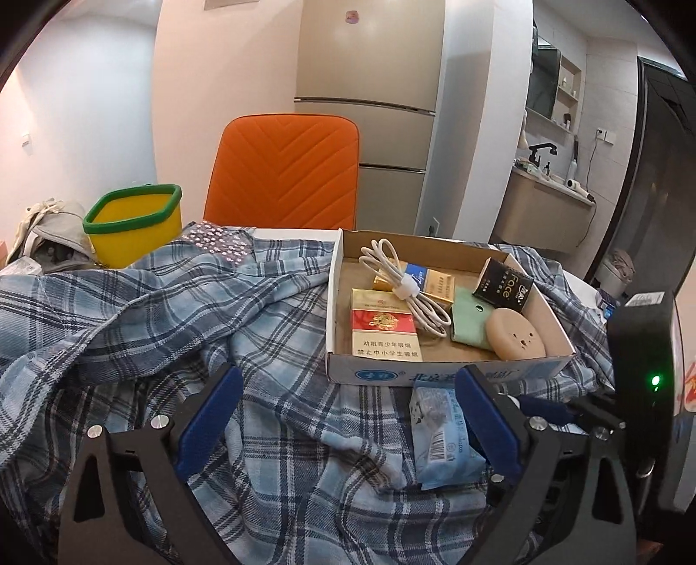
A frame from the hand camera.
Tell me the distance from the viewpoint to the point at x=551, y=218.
The estimated depth of the point at x=551, y=218 from the camera is 115.6 centimeters.

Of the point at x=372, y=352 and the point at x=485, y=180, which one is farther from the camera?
In terms of distance to the camera, between the point at x=485, y=180 and the point at x=372, y=352 the larger belongs to the point at x=485, y=180.

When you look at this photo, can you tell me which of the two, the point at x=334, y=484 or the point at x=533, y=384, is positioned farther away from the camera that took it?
Seen from the camera, of the point at x=334, y=484 and the point at x=533, y=384 the further one is the point at x=533, y=384.

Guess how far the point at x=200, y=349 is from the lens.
The depth at the point at x=200, y=349 is 17.9 centimeters.

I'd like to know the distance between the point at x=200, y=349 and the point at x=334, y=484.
The Euclidean distance from the point at x=200, y=349 to the point at x=334, y=484 measures 13.6 centimeters.

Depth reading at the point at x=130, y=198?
From the lens, the point at x=130, y=198 is about 27.0 centimeters away.

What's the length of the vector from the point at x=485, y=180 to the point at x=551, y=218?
Measured in 3D, the distance from the point at x=485, y=180 to the point at x=551, y=218 is 55.1 centimeters.

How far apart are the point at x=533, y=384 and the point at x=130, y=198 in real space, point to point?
The direct distance between the point at x=533, y=384 and the point at x=130, y=198 works out to 53.4 centimeters.

